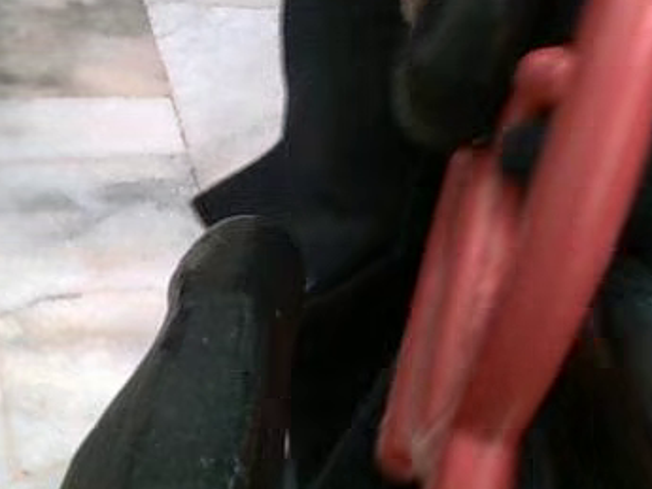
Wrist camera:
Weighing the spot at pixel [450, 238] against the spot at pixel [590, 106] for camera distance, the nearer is the spot at pixel [590, 106].
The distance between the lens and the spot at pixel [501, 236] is 8.5 centimeters.
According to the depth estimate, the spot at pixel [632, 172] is 6.7 centimeters from the camera.
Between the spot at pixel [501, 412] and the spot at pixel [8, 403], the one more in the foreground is the spot at pixel [501, 412].
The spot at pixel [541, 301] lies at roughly 7.0 centimeters from the camera.
